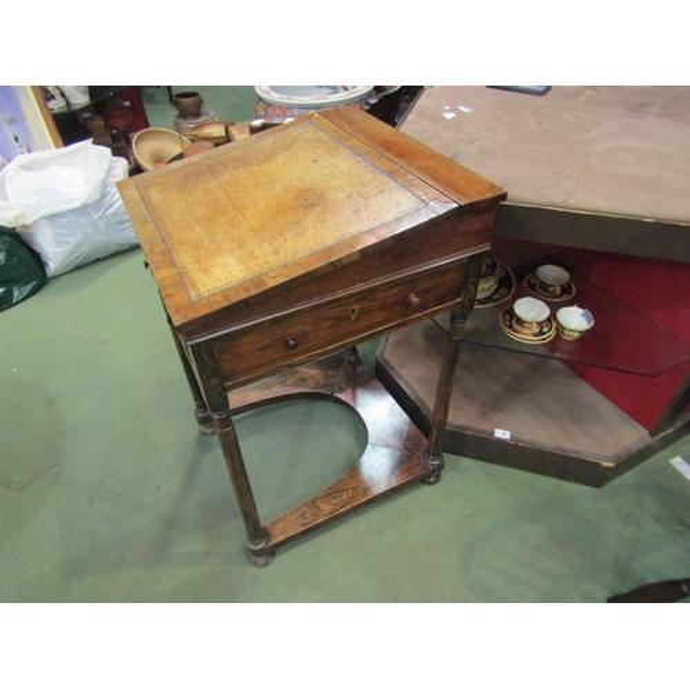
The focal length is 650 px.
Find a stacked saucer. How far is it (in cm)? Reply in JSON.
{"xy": [494, 283], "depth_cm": 156.1}
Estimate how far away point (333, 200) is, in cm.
114.6
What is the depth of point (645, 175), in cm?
128.6
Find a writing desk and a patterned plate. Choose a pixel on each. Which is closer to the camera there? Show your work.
Writing desk: at (313, 284), depth ≈ 106.4 cm
Patterned plate: at (527, 337), depth ≈ 145.3 cm
Compare the depths: 106.4 < 145.3
Closer to the camera: writing desk
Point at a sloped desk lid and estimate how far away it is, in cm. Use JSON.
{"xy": [279, 209], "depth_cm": 114.7}
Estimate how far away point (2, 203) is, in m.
2.052
